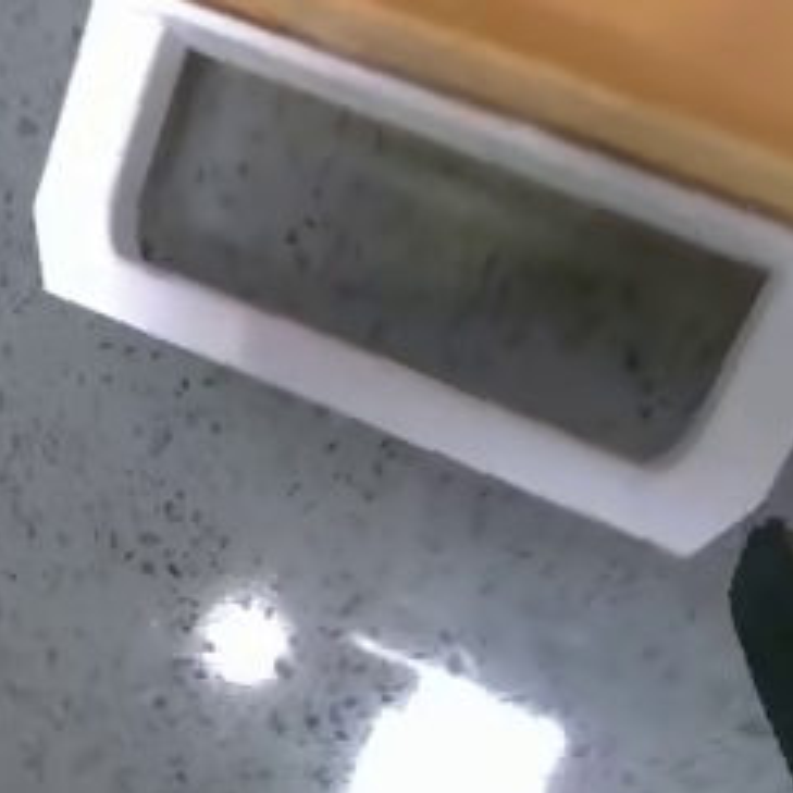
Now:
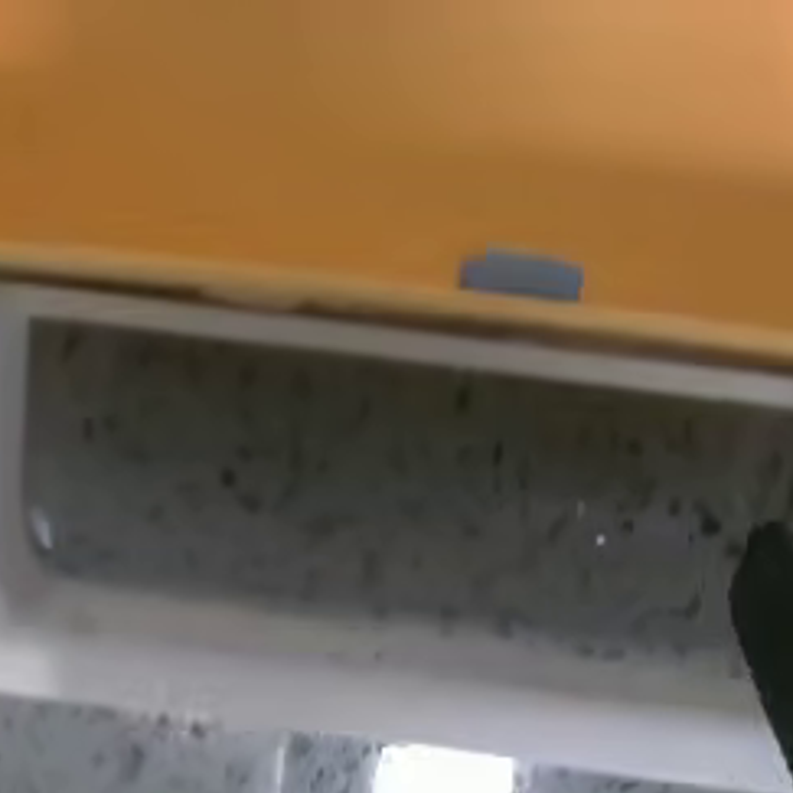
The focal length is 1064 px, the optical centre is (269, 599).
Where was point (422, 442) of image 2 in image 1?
[437, 245]
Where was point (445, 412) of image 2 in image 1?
[459, 227]
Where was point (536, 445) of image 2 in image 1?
[520, 268]
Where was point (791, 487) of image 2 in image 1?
[700, 348]
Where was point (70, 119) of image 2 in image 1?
out of view
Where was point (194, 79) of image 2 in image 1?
out of view
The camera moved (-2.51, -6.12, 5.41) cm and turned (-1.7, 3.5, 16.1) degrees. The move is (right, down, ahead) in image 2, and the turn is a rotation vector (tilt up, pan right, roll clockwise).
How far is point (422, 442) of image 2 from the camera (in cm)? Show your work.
Same point in image 1: (437, 245)
Lens distortion: small
Corrected for the turn = (437, 245) rotated by (1.7, -3.5, -16.1) degrees = (264, 188)
Shift in y = 188 - 442 = -254 px
Pixels from centre = 188 - 599 = -411 px
Depth = (focal length · move down - pixels from centre · move ahead) / shift = (1064 · (-6.12) - (-411) · 5.41) / (-254) = (-6511.68 - (-2223.51)) / (-254) = -4288.17 / (-254) = 16.9 cm
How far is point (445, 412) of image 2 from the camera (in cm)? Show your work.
Same point in image 1: (459, 227)
Lens distortion: small
Corrected for the turn = (459, 227) rotated by (1.7, -3.5, -16.1) degrees = (280, 164)
Shift in y = 164 - 412 = -248 px
Pixels from centre = 164 - 599 = -435 px
Depth = (focal length · move down - pixels from centre · move ahead) / shift = (1064 · (-6.12) - (-435) · 5.41) / (-248) = (-6511.68 - (-2353.35)) / (-248) = -4158.33 / (-248) = 16.8 cm
